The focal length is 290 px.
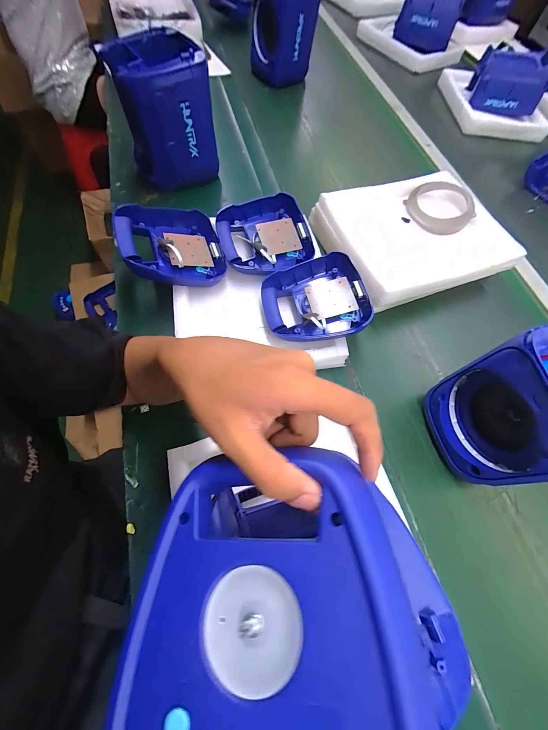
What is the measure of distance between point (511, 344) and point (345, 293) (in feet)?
0.835

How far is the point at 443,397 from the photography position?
1.535ft

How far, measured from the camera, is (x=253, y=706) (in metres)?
0.135

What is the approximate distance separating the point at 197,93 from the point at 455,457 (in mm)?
787

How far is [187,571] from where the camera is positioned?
0.553ft

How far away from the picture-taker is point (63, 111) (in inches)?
43.17

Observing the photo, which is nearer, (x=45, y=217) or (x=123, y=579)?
(x=123, y=579)

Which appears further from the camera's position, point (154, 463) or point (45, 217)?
point (45, 217)

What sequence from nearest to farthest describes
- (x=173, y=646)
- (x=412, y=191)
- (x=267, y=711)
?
(x=267, y=711) < (x=173, y=646) < (x=412, y=191)

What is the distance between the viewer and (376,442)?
0.178 m

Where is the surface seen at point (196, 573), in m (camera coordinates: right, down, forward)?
(-0.045, 0.121, 0.167)

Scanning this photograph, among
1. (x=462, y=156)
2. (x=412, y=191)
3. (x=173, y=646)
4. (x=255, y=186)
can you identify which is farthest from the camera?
(x=462, y=156)

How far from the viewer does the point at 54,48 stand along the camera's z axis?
3.280ft

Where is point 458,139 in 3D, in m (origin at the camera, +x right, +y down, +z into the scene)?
(0.699, -0.854, 1.090)

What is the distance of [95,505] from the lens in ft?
1.471

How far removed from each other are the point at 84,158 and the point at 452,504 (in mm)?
1821

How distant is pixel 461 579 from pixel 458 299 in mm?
557

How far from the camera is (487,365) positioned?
40.1 centimetres

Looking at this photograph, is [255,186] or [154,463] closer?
[154,463]

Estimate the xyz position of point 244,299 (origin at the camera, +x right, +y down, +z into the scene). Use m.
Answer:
(-0.057, -0.128, 0.562)

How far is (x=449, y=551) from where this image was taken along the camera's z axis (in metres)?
0.418

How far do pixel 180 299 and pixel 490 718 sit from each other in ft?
2.322

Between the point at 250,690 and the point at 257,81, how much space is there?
56.93 inches
